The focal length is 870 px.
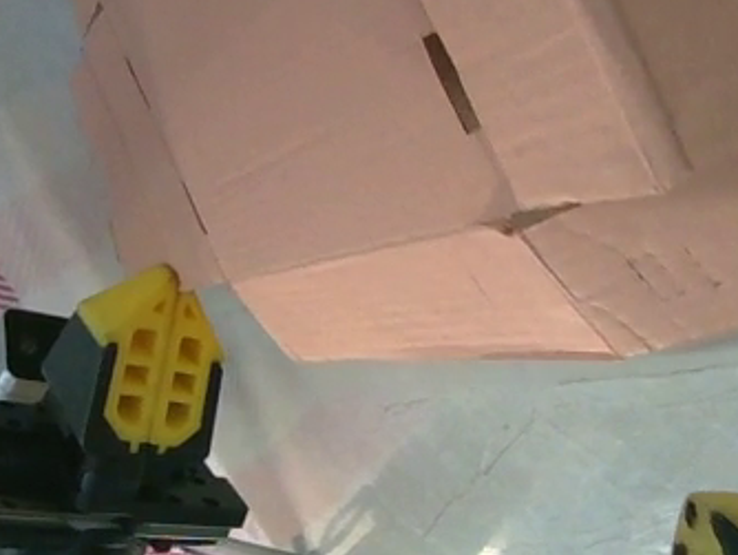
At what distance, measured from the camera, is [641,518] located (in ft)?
0.82

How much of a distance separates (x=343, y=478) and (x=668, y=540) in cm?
18.3

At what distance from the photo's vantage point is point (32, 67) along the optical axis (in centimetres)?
40.0

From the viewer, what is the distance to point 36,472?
0.31 meters

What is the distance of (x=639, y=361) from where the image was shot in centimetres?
21.1

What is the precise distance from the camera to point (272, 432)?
17.23 inches

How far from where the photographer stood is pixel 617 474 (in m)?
0.24

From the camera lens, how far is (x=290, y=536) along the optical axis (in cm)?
52.1

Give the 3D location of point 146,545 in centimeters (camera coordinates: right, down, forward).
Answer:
(-8.3, 9.9, 32.5)

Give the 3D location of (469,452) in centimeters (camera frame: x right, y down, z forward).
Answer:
(3.3, 5.8, 30.0)

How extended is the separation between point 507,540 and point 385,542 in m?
0.10

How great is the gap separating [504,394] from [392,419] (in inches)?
2.96

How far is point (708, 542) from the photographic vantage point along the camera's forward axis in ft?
0.29

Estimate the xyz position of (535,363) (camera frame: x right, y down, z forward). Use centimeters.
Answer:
(4.5, 2.3, 24.3)

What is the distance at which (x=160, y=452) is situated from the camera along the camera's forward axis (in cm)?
31.2
